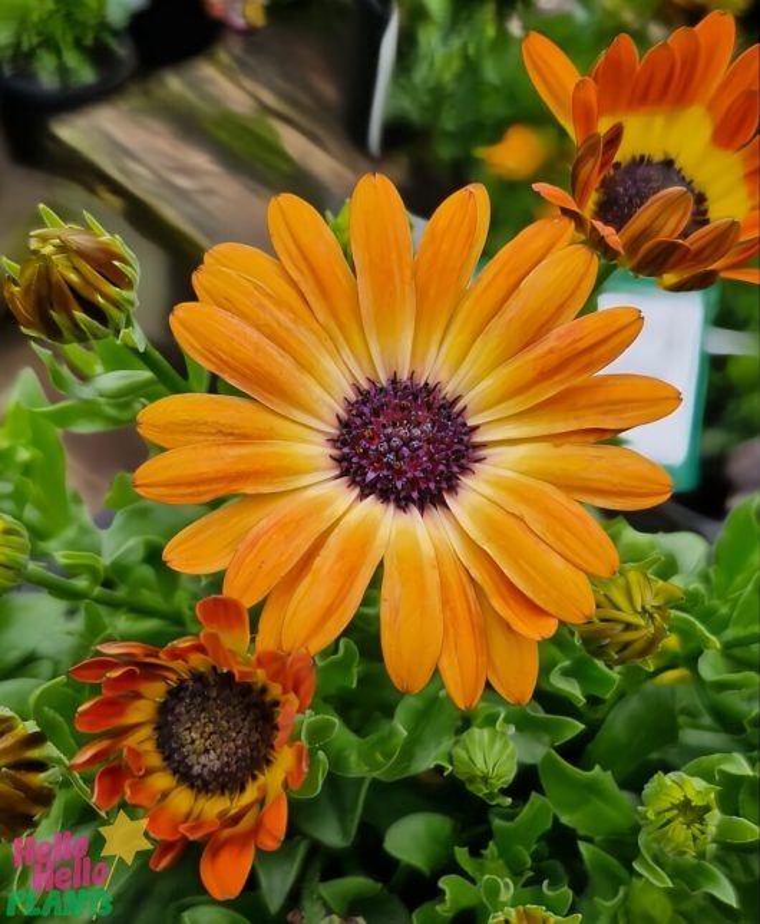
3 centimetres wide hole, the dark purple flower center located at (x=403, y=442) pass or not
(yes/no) yes
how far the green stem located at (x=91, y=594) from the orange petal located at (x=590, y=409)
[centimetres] ~7.4 centimetres
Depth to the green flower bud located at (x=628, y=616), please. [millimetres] ~196 millimetres
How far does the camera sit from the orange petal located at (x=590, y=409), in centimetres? ~19.6 centimetres
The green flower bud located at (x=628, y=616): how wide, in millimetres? ~12 millimetres
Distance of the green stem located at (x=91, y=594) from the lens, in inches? ~8.8 inches
